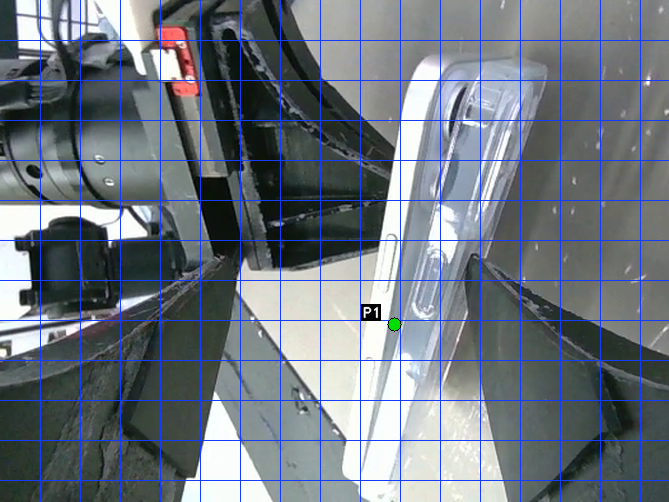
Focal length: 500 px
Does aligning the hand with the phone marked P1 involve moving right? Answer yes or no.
yes
